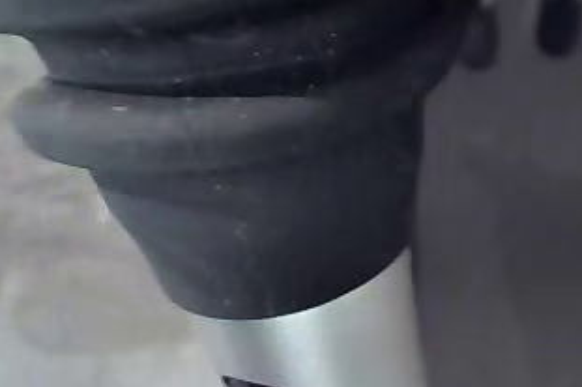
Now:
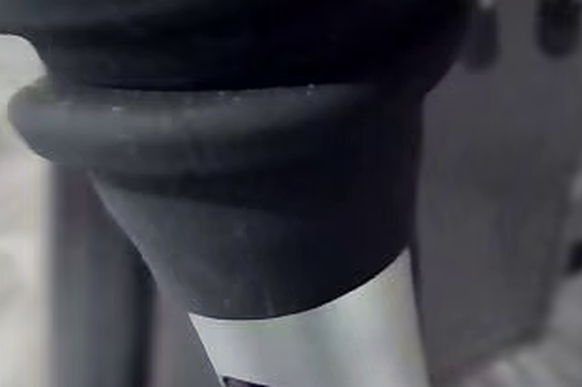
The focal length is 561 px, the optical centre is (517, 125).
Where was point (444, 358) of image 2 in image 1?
out of view
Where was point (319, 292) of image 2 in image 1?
on the gripper
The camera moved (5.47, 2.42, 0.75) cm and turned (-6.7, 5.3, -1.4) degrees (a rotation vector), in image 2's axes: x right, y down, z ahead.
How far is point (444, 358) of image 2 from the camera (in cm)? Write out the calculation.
Same point in image 1: out of view, so can't triangulate
Depth ~ 46.0 cm
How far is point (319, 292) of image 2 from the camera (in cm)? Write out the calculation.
Same point in image 1: it moves with the camera, so can't triangulate
Depth ~ 7.2 cm
